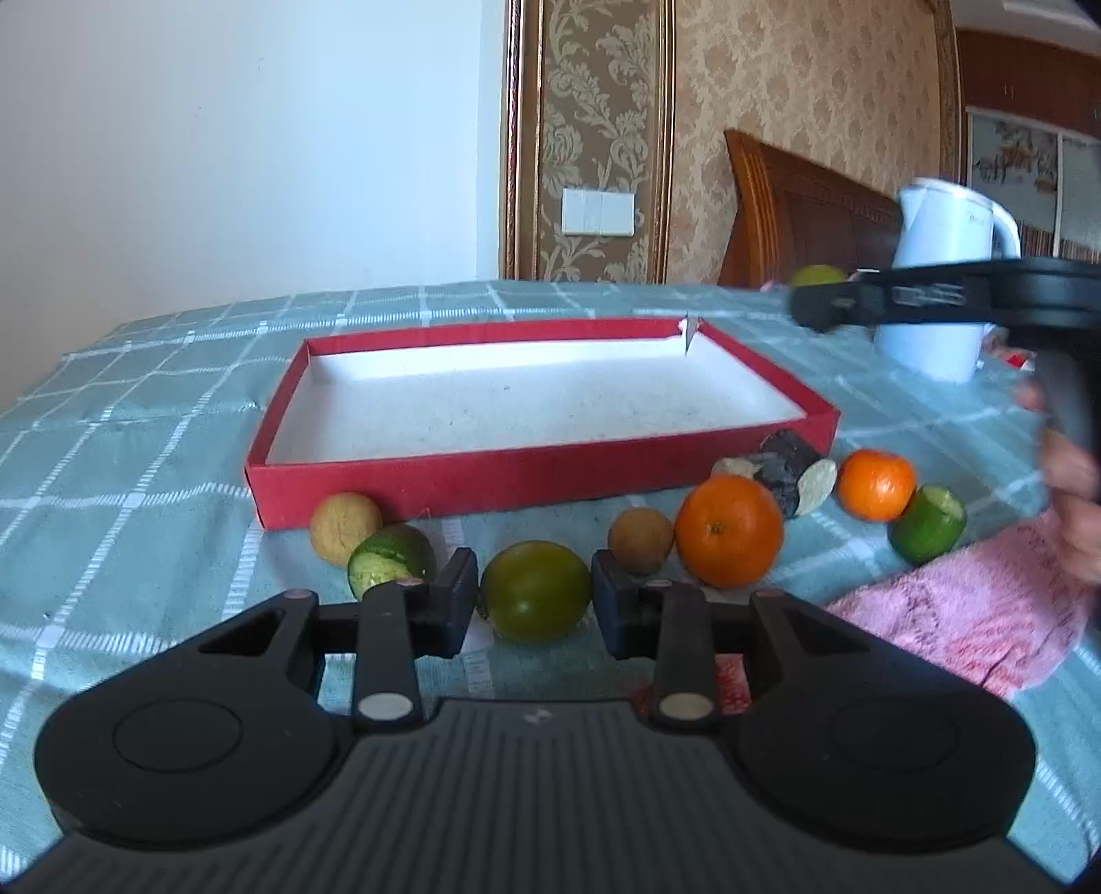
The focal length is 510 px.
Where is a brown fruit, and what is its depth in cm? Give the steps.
Pixel: (640, 540)
Edges: (608, 530), (671, 551)
Size in the image = √((671 - 608)² + (551 - 530)²) = 66 px
Physical size ≈ 2.6 cm
Depth = focal length × physical size / size in the image = 510 × 2.6 / 66 = 20.1 cm
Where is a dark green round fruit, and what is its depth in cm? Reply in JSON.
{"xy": [535, 589], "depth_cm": 13.8}
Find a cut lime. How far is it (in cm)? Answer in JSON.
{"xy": [926, 522], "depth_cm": 18.6}
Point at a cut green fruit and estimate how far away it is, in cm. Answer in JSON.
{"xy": [389, 561], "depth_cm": 15.7}
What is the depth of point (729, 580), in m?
0.174
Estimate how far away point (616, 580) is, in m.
0.114
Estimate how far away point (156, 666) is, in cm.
5.6
